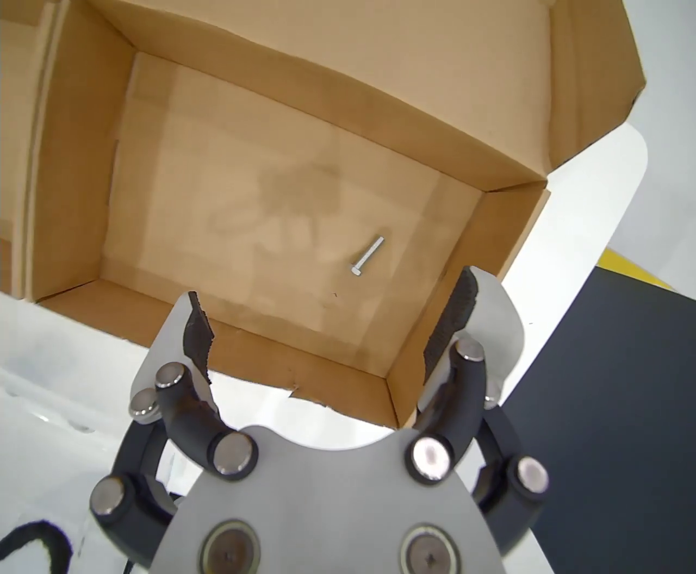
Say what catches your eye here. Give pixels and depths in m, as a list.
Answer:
- small silver bolt (367, 255): 0.227 m

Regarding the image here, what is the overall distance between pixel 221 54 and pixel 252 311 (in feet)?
0.65

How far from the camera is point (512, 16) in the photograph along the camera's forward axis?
0.18m

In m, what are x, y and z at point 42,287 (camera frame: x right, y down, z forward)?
(-0.227, 0.008, 0.191)

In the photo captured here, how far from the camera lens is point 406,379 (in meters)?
0.23

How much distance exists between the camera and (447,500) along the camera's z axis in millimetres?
50

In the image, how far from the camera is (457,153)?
0.17 m

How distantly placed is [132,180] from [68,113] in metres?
0.06

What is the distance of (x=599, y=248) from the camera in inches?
9.03

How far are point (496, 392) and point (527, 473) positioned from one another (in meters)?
0.02

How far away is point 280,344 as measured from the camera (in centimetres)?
25.9

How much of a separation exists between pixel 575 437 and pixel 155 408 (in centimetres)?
102.0

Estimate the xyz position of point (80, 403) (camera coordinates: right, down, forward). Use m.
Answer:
(-0.303, 0.151, 0.294)

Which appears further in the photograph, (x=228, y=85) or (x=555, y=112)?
(x=228, y=85)

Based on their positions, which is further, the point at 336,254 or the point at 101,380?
the point at 101,380

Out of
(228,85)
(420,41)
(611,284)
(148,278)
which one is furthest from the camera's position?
(611,284)

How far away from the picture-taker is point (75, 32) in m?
0.14

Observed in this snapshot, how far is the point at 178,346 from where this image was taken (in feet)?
0.29
